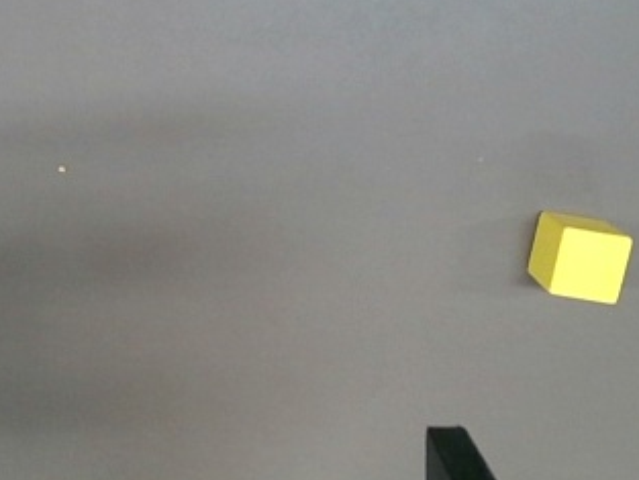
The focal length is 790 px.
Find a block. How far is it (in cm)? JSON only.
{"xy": [582, 258], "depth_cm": 54.8}
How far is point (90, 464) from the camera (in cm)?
63.6
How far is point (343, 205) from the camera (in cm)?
59.3
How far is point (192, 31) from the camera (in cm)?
57.3
